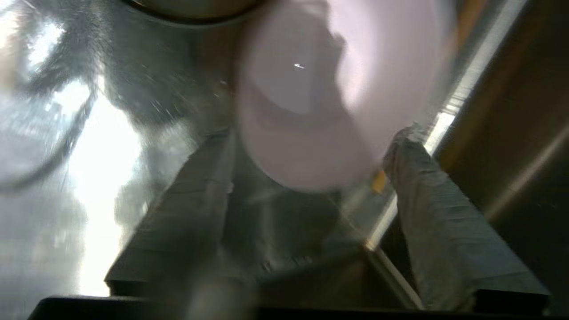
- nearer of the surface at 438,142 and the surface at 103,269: the surface at 103,269
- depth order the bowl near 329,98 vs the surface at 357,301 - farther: the surface at 357,301
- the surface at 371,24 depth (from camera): 0.190 m
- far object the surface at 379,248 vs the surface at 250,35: the surface at 379,248
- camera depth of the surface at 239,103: 0.184 m
